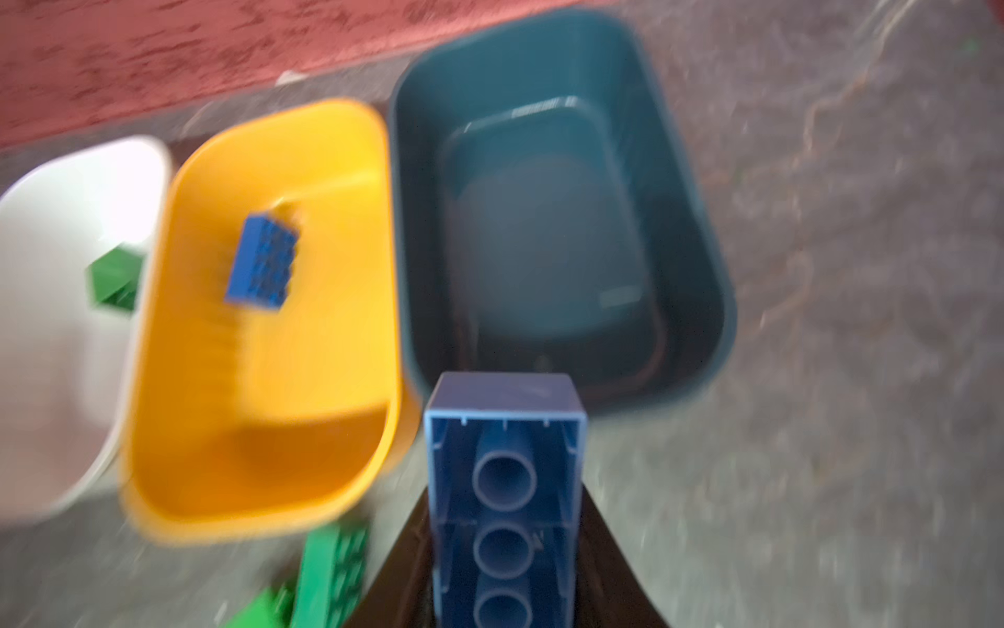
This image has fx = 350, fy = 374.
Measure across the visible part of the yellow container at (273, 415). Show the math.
True span ≈ 25.1 cm
Edge pixels: (232, 128), (279, 532)
Span in the image = √((279 - 232)² + (532 - 128)²) = 407 px
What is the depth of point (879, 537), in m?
0.180
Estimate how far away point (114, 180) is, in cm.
29.1
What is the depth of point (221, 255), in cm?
27.3
